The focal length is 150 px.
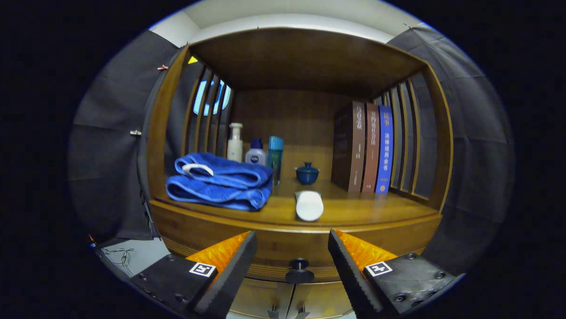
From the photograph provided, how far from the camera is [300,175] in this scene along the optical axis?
0.421 meters

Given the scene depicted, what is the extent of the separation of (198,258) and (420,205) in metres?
0.372

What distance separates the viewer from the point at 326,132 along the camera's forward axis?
518 millimetres

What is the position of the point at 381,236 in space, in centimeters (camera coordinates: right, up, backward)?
(13.1, -11.7, -15.1)

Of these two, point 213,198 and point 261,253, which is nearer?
point 261,253

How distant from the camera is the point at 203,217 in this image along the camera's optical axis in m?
0.177

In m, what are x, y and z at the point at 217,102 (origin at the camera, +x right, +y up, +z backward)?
(-0.207, 0.207, -0.425)

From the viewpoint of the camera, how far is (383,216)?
0.627 feet

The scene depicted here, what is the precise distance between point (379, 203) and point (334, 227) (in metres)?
0.156

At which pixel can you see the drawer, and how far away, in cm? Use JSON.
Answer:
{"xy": [290, 251], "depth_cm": 16.0}

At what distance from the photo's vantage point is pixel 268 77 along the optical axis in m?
0.420

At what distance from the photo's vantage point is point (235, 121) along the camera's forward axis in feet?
1.778

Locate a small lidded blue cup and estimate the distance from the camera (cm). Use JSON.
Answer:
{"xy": [307, 173], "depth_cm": 40.9}

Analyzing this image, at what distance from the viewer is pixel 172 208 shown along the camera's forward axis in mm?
184

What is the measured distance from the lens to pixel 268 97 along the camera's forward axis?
0.530 metres

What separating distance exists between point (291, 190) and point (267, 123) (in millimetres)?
303

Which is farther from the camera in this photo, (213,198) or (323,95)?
(323,95)

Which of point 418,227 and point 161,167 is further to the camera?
point 161,167

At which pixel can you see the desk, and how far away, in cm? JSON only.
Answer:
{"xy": [365, 208], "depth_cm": 23.2}

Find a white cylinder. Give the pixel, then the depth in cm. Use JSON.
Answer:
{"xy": [309, 205], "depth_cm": 18.5}

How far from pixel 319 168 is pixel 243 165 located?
30.9 centimetres
